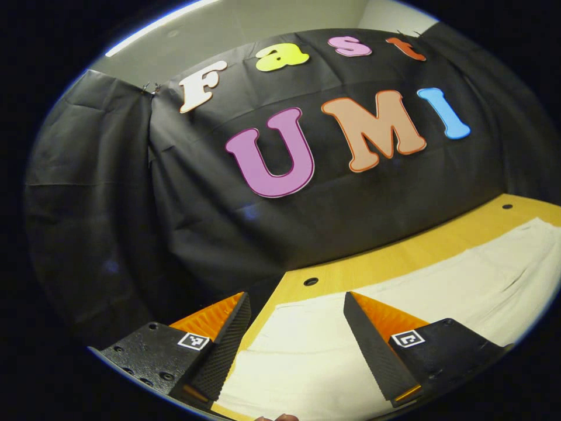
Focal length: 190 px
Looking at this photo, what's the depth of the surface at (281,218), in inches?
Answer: That's 26 in.
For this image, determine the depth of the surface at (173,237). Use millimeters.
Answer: I'd say 726 mm.
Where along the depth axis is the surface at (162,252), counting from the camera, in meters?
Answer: Roughly 0.68 m from the viewpoint.
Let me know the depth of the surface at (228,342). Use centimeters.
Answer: Estimated at 8 cm.
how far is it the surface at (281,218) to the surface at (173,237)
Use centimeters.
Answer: About 49 cm apart.
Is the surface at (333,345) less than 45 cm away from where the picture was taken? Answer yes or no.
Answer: yes
